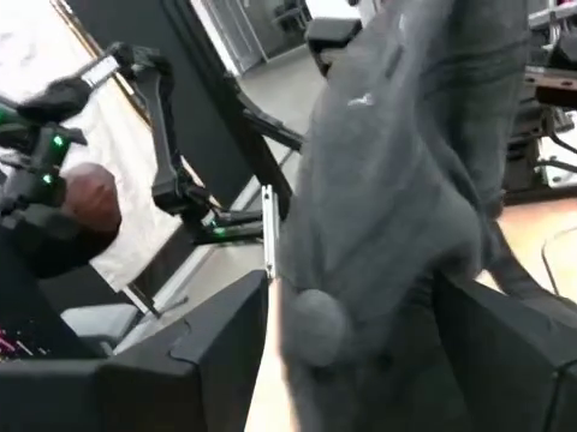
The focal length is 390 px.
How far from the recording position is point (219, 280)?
2553mm

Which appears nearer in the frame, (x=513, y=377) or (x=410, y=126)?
(x=513, y=377)

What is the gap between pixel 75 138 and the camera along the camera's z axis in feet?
1.811

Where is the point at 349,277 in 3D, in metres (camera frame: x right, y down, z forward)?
(0.016, 0.016, 0.099)

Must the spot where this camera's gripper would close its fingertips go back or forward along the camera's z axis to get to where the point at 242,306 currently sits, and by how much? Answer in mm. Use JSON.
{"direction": "back", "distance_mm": 28}

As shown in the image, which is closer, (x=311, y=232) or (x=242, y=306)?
(x=242, y=306)

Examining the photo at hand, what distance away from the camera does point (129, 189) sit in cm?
248.1

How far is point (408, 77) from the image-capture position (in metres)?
0.098

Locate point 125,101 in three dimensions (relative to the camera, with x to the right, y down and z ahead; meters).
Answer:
(-1.051, -0.744, 2.567)

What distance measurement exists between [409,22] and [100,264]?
98.73 inches

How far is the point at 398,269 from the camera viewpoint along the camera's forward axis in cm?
9.9

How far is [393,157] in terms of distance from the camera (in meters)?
0.096

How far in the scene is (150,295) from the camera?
2.549m

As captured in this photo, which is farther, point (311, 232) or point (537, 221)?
point (537, 221)

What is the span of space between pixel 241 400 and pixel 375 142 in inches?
2.66

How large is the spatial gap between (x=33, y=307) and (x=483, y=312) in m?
0.759

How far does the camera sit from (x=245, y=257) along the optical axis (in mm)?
2650

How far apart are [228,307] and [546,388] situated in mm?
58

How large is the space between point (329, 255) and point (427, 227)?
0.026 m

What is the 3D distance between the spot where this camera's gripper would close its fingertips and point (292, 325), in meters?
0.020

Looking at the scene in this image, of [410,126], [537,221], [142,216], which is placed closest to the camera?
[410,126]

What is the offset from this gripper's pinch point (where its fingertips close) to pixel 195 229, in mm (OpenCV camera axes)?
(-220, 12, 758)

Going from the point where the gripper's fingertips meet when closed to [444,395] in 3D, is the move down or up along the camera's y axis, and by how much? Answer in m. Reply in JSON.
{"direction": "down", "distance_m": 0.030}

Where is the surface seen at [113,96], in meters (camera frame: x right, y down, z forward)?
(-1.107, -0.760, 2.520)

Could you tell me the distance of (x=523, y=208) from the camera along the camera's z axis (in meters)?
0.495

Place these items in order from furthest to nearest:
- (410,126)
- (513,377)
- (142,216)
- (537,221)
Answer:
1. (142,216)
2. (537,221)
3. (410,126)
4. (513,377)

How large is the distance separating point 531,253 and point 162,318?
7.982 ft
